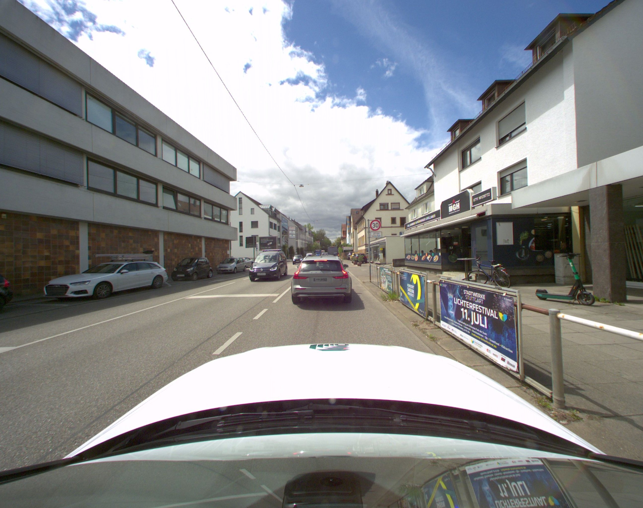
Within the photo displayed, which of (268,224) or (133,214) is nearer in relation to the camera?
(133,214)

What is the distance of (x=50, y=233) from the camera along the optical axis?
1138 cm

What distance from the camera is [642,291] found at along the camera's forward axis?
6866mm

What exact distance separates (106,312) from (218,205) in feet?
68.8

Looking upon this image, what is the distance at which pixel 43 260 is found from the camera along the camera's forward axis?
438 inches

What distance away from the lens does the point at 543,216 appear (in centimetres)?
930

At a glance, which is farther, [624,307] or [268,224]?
[268,224]

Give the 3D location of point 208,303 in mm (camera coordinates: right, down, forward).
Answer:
(-3779, 1629, 7712)

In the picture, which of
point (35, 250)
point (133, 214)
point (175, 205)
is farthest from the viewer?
point (175, 205)

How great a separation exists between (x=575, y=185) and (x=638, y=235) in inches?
144

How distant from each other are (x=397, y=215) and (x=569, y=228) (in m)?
33.0

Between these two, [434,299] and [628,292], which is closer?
[434,299]

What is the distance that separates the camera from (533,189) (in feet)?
26.1

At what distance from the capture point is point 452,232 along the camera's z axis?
53.0ft

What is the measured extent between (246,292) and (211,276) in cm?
951

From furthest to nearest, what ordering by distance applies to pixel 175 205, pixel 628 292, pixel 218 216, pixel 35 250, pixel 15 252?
1. pixel 218 216
2. pixel 175 205
3. pixel 35 250
4. pixel 15 252
5. pixel 628 292

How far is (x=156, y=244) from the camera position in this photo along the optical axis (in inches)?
696

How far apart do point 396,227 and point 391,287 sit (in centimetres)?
3561

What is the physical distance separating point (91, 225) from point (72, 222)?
859 millimetres

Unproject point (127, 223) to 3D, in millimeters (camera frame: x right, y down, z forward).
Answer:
(-12168, -1780, 14768)

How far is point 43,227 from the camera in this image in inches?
442

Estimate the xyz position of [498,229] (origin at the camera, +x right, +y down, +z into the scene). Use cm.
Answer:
(666, -87, 930)

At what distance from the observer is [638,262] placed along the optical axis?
7.81 meters
